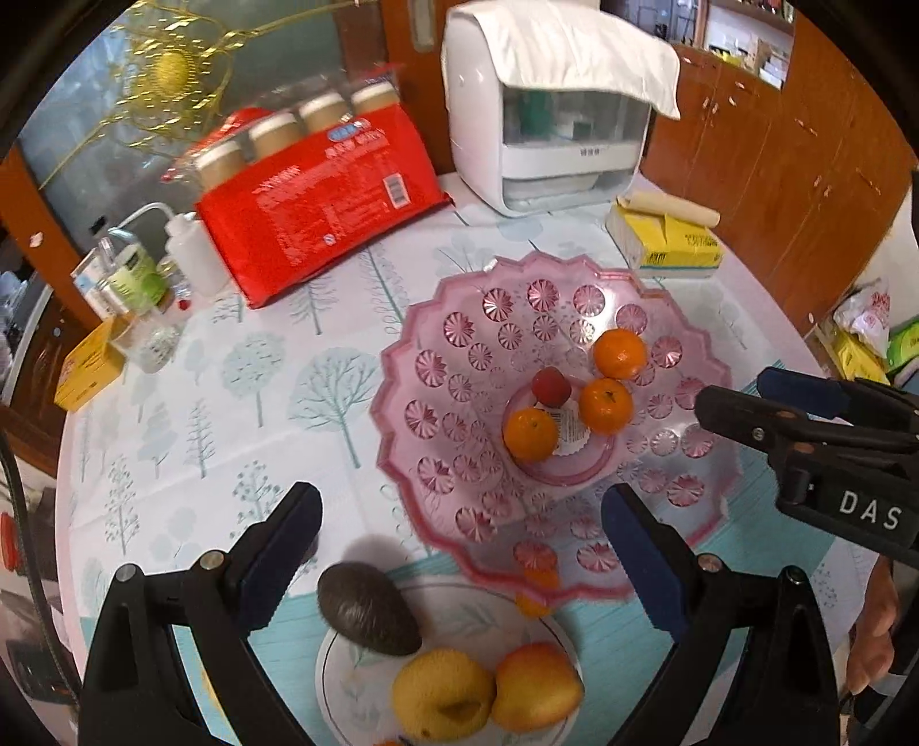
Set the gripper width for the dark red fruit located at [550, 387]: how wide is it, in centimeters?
3.3 centimeters or so.
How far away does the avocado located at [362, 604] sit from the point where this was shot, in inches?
Looks like 7.3 inches.
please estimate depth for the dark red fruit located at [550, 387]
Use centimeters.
27.4 centimeters from the camera.
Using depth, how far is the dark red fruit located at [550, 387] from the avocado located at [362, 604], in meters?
Best guess: 0.210 meters.
